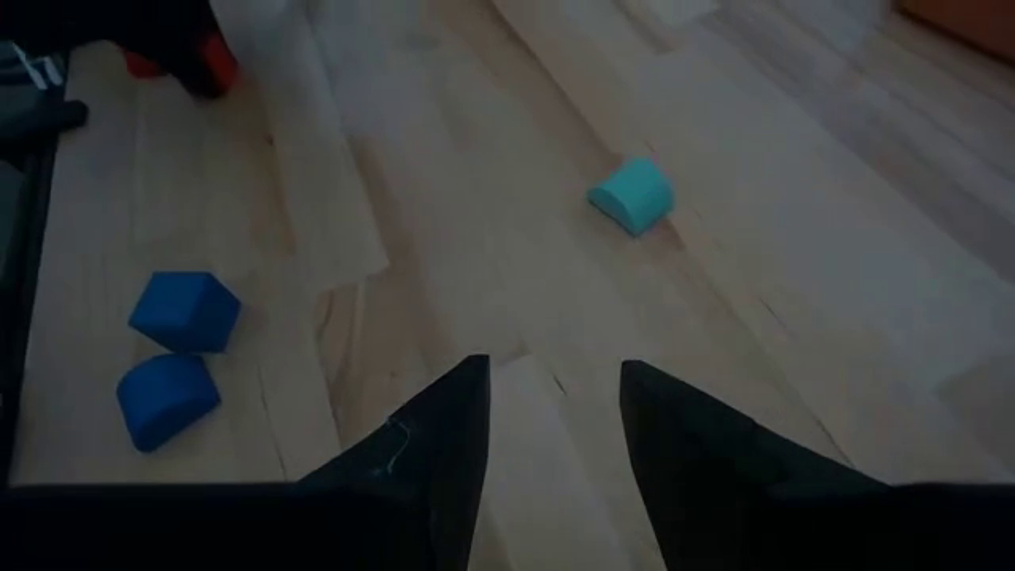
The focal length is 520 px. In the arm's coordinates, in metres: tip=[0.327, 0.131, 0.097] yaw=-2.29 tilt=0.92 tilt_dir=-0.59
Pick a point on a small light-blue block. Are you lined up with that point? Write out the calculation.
Small light-blue block: pixel (631, 197)
Where the gripper would land if lowered vertically: (587, 483)
Error right in the picture ≈ 0.032 m
Error up in the picture ≈ 0.133 m
Picture right, in the arm's axes = (cos(yaw), sin(yaw)) = (cos(-2.29), sin(-2.29)) = (-0.659, -0.752)
Picture up, in the arm's axes = (-sin(yaw), cos(yaw)) = (0.752, -0.659)
Move = error right · picture right + error up · picture up = 0.032 · (-0.659, -0.752) + 0.133 · (0.752, -0.659) = (0.079, -0.112) m
Goal = tip + move = (0.327, 0.131) + (0.079, -0.112) = (0.406, 0.019) m
Length of the move = √(0.079² + (-0.112)²) = 0.137 m
Lined up (within 0.02 m)? 0.137 ≥ 0.02, so no
